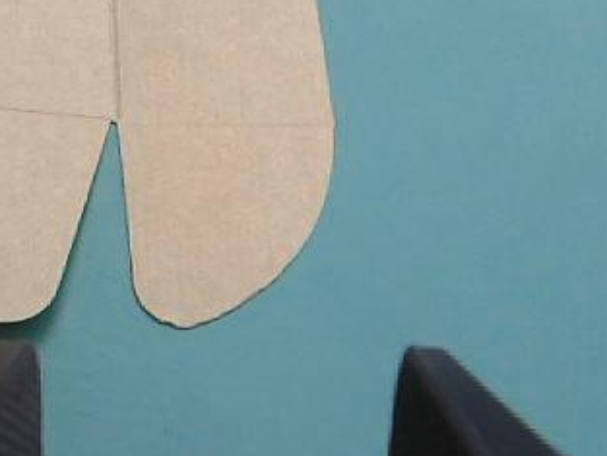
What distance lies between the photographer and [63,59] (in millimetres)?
417

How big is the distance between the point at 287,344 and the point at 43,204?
114mm

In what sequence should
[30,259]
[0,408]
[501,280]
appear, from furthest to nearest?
[501,280] → [30,259] → [0,408]

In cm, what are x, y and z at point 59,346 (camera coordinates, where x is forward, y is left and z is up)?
(36.6, 9.4, -4.6)

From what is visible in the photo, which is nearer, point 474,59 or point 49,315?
point 49,315

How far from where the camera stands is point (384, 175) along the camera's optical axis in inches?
17.05

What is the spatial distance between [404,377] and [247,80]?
33.1 centimetres

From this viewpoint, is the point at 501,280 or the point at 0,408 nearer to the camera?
the point at 0,408

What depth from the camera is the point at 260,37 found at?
447mm

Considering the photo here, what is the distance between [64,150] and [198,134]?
59 millimetres

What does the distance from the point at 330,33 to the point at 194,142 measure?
3.63 inches

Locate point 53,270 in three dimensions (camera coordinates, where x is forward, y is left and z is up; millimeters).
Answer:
(371, 98, -17)

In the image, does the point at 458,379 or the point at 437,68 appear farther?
the point at 437,68

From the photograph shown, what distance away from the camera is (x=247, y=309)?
0.392m

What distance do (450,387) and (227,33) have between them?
35.4 centimetres

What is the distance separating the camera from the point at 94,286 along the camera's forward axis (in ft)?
1.244

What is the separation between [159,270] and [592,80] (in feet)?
0.781

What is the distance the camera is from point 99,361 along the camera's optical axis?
0.368 meters

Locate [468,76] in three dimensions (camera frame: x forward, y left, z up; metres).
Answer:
(0.467, -0.079, 0.073)

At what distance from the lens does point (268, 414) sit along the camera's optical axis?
1.235 feet

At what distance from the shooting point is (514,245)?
1.425 ft

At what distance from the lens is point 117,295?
1.247ft

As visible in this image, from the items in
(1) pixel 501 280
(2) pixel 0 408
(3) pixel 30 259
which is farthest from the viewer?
(1) pixel 501 280
